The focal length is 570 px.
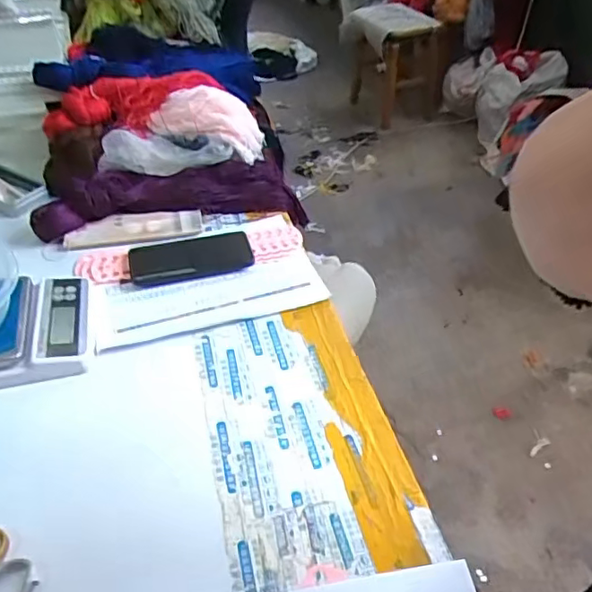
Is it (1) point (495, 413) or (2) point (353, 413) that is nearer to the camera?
(2) point (353, 413)

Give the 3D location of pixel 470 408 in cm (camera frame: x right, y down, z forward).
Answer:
(46.3, 29.9, 152.3)

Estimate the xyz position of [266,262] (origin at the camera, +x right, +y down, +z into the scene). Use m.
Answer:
(-0.042, -0.049, 0.833)

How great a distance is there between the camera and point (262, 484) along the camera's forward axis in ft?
1.813

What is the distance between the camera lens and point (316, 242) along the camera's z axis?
2346 millimetres

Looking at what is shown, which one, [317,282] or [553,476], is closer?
[317,282]

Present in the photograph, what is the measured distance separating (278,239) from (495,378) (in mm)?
1014

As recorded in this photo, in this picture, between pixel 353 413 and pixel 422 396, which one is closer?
pixel 353 413

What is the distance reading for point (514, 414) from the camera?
1.501 meters

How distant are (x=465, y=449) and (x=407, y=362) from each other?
0.324 m

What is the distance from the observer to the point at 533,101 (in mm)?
2568

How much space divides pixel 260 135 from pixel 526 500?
1006 millimetres

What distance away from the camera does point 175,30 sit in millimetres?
1831

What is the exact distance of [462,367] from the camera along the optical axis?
5.480 feet

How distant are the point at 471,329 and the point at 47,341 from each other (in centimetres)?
143.2

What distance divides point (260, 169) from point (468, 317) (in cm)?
110.8

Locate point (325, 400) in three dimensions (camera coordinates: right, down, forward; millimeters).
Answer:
(32, 115, 633)

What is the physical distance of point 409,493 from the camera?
54.0 cm

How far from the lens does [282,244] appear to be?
86.4 centimetres

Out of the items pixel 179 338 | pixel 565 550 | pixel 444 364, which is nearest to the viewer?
pixel 179 338

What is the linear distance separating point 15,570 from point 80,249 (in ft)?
1.617

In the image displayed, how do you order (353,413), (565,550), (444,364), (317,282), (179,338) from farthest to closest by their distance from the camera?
(444,364) → (565,550) → (317,282) → (179,338) → (353,413)

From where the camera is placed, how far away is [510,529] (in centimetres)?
127.5
